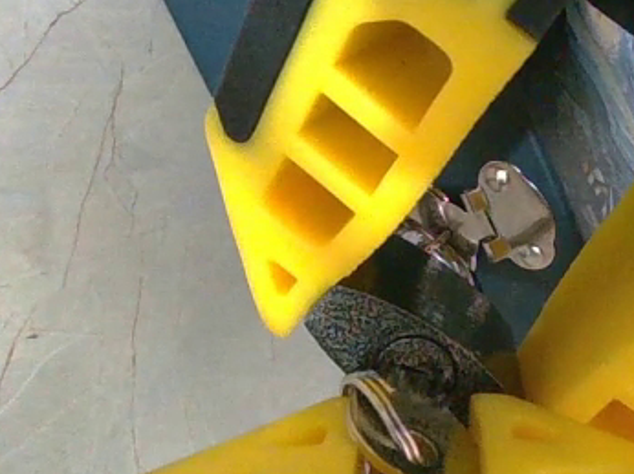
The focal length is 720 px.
How far does the spot at pixel 317,240 lie from the point of view of this shot? (in inches)
Answer:
~3.3 inches.
Compute the depth of the spot at pixel 339,11 in camera coordinates. (in inches)
Answer:
~2.5 inches.
which is deeper the spot at pixel 552,335 or the spot at pixel 107,288
Answer:
The spot at pixel 107,288.
Length of the straight line joining the spot at pixel 107,288 and the spot at pixel 317,240? (in inches)
Answer:
~2.9 inches.
In this picture, how far from the camera is the spot at pixel 627,112? (in inches)
Answer:
~6.1 inches.
Out of the spot at pixel 248,335 and the spot at pixel 391,41, which is closer in?
Answer:
The spot at pixel 391,41.
distance the spot at pixel 391,41 and the spot at pixel 627,112
(in inches)
Answer:
~4.2 inches.
